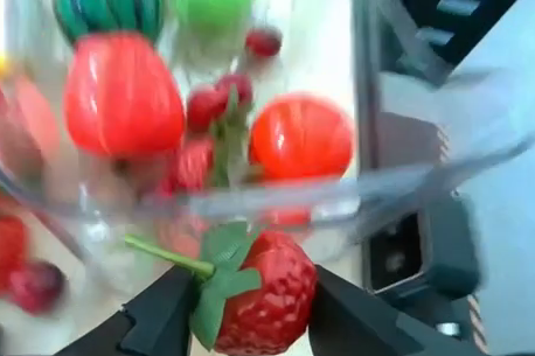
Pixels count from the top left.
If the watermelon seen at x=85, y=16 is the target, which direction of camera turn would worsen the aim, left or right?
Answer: right
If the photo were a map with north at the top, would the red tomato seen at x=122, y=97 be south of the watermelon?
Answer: yes
